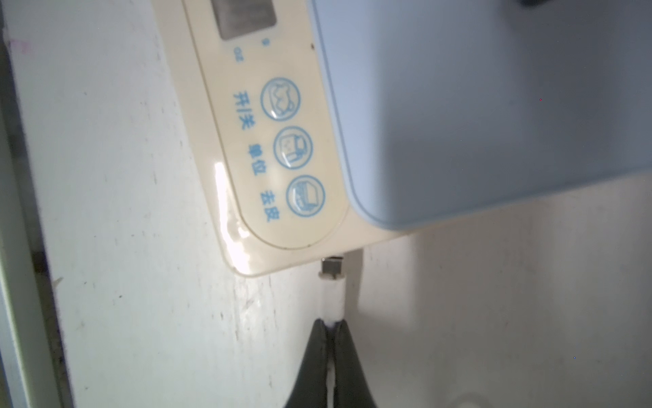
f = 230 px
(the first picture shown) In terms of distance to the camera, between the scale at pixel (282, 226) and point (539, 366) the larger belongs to point (539, 366).
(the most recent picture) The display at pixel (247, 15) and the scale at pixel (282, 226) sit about 2.6 inches from each other.
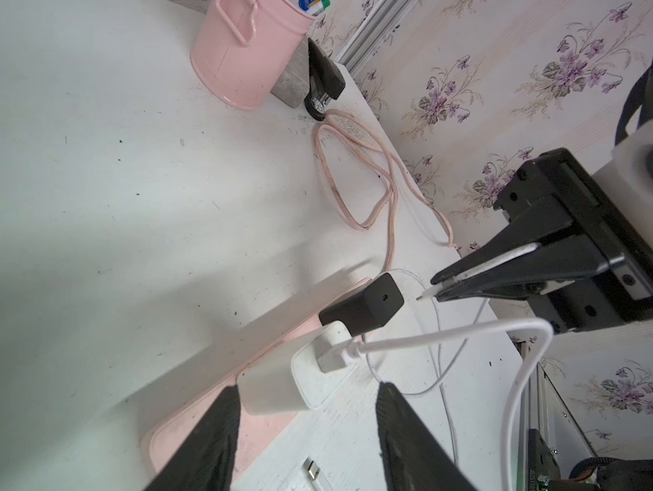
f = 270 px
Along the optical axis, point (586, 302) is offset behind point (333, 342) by 1.1 inches.
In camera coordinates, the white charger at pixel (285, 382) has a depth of 5.1 inches.
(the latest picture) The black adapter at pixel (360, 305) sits 7.8 inches from the camera.
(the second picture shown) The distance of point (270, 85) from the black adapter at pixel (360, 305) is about 10.1 inches.
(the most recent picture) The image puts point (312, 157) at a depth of 14.7 inches.
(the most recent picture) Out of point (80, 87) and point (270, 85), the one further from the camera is point (270, 85).
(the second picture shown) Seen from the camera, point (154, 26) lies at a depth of 10.9 inches.
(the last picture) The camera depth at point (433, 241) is 21.0 inches.
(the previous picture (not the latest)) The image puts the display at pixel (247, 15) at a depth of 2.9 inches.
